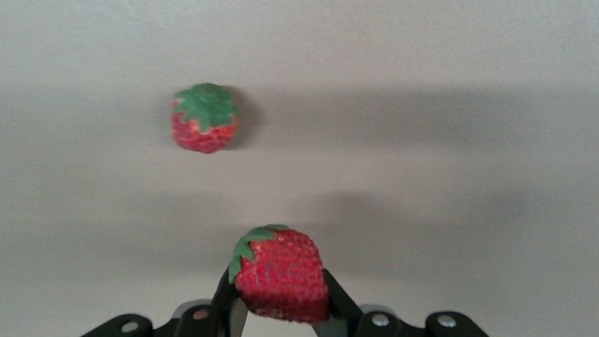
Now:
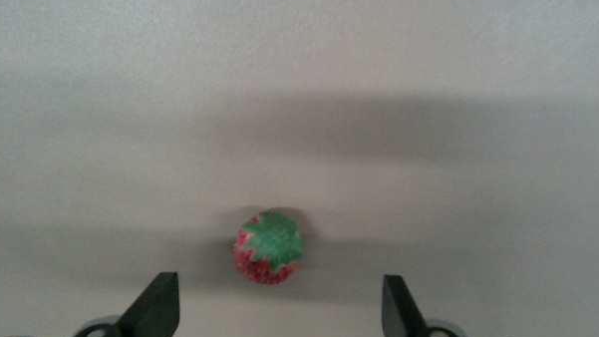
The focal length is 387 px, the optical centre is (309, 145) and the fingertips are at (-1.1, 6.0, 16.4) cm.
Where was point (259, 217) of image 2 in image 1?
[192, 87]
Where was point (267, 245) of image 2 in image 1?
[195, 106]
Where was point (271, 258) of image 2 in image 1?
[200, 118]
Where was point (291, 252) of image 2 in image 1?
[221, 115]
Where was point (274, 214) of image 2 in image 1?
[206, 83]
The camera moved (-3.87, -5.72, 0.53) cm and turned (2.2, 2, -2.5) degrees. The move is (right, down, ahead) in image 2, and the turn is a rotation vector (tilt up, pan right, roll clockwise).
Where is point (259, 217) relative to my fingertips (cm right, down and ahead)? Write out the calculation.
Match in image 1: (192, 87)
Lens distortion: small
Without the rotation = (192, 87) rotated by (-2.2, -2, 2.5) degrees = (180, 96)
Shift in y = 96 − 217 = -121 px
Pixels from centre = 96 − 145 = -49 px
Depth = (focal length × move down − pixels from centre × move ahead) / shift = (387 × (-5.72) − (-49) × 0.53) / (-121) = (-2213.64 − (-25.97)) / (-121) = -2187.67 / (-121) = 18.1 cm
Right of the camera = (x − centre x) × depth / focal length = (259 − 309) × 18.1 / 387 = -2.3 cm
Down from the camera = (y − centre y) × depth / focal length = (217 − 145) × 18.1 / 387 = 3.4 cm
From the fingertips = (right, down, depth) − fingertips = (-2.3, 3.4, 18.1) − (-1.1, 6.0, 16.4) = (-1.2, -2.6, 1.7) cm
Would closing now pinch that exact spot? no
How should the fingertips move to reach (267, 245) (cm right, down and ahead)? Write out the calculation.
Match in image 1: (195, 106)
Lens distortion: small
Without the rotation = (195, 106) rotated by (-2.2, -2, 2.5) degrees = (182, 115)
Shift in y = 115 − 245 = -130 px
Pixels from centre = 115 − 145 = -30 px
Depth = (focal length × move down − pixels from centre × move ahead) / shift = (387 × (-5.72) − (-30) × 0.53) / (-130) = (-2213.64 − (-15.9)) / (-130) = -2197.74 / (-130) = 16.9 cm
Right of the camera = (x − centre x) × depth / focal length = (267 − 309) × 16.9 / 387 = -1.8 cm
Down from the camera = (y − centre y) × depth / focal length = (245 − 145) × 16.9 / 387 = 4.4 cm
From the fingertips = (right, down, depth) − fingertips = (-1.8, 4.4, 16.9) − (-1.1, 6.0, 16.4) = (-0.7, -1.6, 0.5) cm
Would closing now pinch that exact spot? maybe
